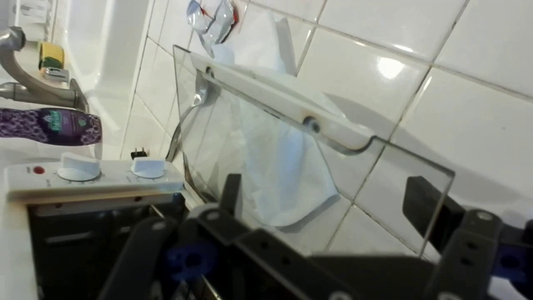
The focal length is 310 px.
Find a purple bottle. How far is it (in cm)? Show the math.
Position in the image: (54, 126)
Edges: (49, 144), (51, 108)
Size in pixels = sqrt((51 - 49)^2 + (144 - 108)^2) = 36 px
Actual size ≈ 8.7 cm
Depth = focal length * actual size / size in pixels = 310 * 8.7 / 36 = 74.9 cm
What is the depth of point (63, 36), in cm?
121.1
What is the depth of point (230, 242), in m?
0.094
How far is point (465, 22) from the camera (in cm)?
19.1
